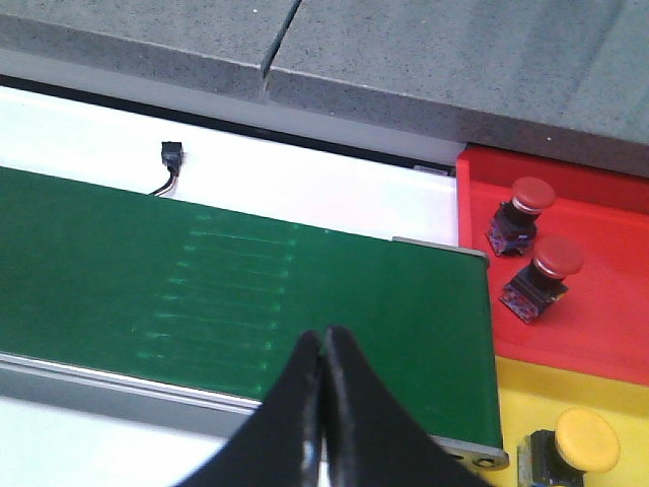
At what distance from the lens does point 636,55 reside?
597 millimetres

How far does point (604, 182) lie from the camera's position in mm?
523

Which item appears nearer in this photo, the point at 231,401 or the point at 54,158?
the point at 231,401

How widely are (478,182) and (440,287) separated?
0.728 feet

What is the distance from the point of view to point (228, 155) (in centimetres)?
54.1

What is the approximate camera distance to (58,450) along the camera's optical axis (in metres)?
0.333

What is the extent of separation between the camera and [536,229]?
1.533 feet

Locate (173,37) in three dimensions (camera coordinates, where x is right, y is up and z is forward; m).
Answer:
(-0.148, 0.196, 0.506)

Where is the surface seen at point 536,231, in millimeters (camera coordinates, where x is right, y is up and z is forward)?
(202, 0, 470)

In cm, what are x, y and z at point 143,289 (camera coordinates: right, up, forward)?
(-12.1, -3.9, 34.2)

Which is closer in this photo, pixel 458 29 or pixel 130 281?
pixel 130 281

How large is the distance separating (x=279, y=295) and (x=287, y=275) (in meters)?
0.019

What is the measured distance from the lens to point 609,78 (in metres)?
0.552

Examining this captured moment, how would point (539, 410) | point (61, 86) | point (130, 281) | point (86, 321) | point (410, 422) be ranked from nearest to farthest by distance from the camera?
point (410, 422) < point (86, 321) < point (130, 281) < point (539, 410) < point (61, 86)

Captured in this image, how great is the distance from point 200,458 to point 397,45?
445 mm

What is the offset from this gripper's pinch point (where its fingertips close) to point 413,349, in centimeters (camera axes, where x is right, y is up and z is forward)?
(5.9, -4.7, 21.9)

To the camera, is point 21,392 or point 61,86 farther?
point 61,86

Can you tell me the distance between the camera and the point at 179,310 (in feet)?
1.097

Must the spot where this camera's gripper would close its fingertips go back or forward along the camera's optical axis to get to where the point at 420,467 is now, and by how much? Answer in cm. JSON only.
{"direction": "back", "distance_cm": 5.3}

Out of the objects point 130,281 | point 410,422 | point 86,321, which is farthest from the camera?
point 130,281

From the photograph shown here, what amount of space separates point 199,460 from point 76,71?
429 millimetres

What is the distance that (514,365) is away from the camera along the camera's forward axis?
0.382 metres

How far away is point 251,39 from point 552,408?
43.9cm

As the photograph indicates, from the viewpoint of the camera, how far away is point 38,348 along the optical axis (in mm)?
307

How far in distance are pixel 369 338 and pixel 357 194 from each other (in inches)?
8.54

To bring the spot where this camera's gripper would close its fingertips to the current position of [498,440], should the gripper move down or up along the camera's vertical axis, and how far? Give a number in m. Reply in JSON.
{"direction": "down", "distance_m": 0.093}

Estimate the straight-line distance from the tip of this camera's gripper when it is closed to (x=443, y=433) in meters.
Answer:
0.216
